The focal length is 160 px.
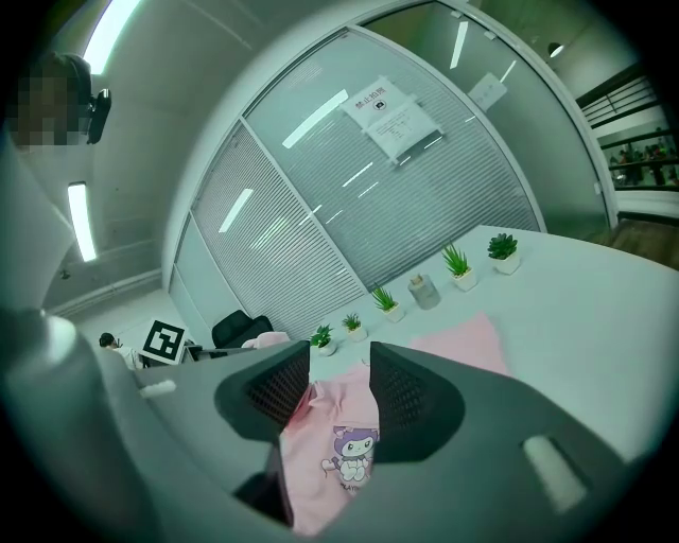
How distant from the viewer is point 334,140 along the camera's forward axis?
780 millimetres

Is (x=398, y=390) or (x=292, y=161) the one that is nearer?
(x=398, y=390)

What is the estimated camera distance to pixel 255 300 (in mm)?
1291

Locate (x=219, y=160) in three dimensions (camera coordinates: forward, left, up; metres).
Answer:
(1.068, 1.071, 0.927)

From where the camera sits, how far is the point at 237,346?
1.041m

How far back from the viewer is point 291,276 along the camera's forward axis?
1.093m

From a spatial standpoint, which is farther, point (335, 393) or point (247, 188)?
point (247, 188)

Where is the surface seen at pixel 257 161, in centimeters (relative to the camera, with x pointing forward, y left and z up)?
(94.9, 58.9, 73.6)

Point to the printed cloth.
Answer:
(345,447)

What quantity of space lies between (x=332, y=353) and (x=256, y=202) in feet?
3.562

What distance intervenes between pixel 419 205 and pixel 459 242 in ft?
0.900

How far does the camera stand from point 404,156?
703 mm

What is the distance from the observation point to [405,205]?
768 mm

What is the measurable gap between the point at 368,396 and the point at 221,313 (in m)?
1.971

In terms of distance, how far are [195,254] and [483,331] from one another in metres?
2.310

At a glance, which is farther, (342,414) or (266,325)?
(266,325)

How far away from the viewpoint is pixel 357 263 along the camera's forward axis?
92.8 cm

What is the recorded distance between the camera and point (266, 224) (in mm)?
1048
